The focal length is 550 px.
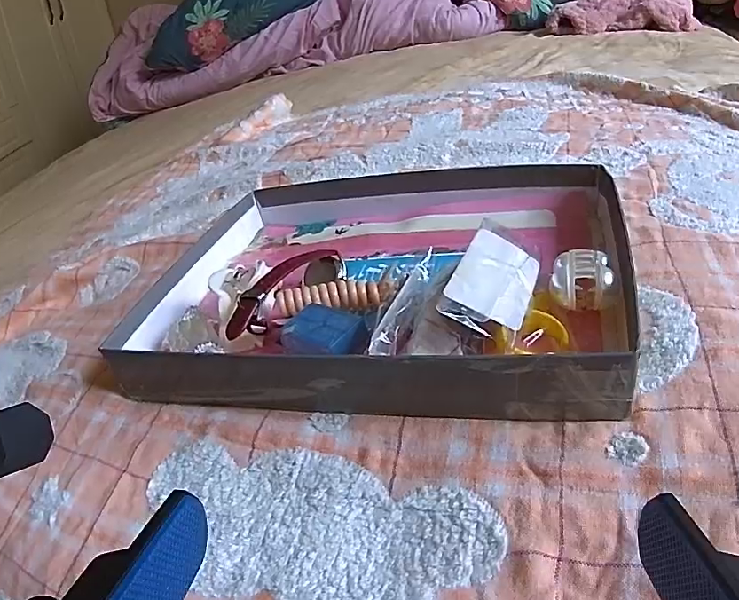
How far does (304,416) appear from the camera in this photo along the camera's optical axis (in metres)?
0.281

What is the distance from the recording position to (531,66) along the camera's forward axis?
0.954 m

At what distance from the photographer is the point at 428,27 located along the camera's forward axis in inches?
56.05

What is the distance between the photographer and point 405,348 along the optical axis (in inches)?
10.55

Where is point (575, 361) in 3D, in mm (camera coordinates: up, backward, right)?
(-25, -216, 86)

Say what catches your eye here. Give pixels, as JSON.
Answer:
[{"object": "clear round case", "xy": [583, 281]}]

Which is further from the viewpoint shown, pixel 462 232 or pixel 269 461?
pixel 462 232

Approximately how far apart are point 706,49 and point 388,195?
3.309ft

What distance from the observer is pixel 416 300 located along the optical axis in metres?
0.277

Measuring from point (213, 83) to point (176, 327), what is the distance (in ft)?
4.726

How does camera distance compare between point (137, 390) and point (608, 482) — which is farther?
point (137, 390)

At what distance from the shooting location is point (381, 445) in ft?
0.842

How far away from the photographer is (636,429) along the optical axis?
0.720 ft

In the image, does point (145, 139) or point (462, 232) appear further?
point (145, 139)

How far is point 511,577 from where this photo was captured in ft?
0.602

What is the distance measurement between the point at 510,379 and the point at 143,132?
4.508ft

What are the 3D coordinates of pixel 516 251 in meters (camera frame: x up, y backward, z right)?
(0.027, -0.288, 0.079)

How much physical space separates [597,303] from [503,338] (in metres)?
0.063
